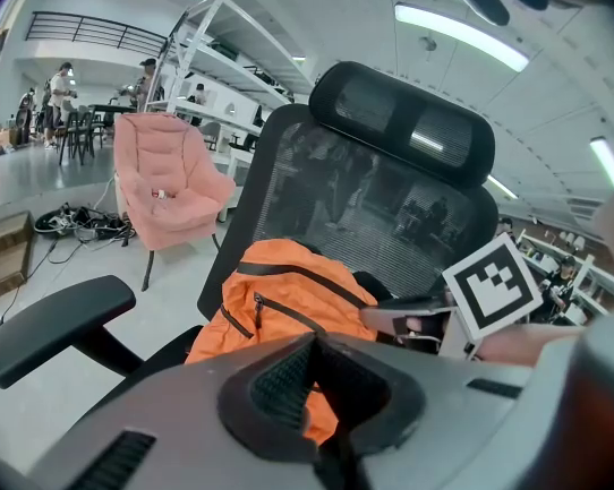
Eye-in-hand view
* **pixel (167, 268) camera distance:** 95.0 cm
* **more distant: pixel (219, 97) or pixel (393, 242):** Pixel (219, 97)
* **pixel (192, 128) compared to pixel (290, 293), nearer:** Pixel (290, 293)
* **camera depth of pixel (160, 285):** 83.2 cm
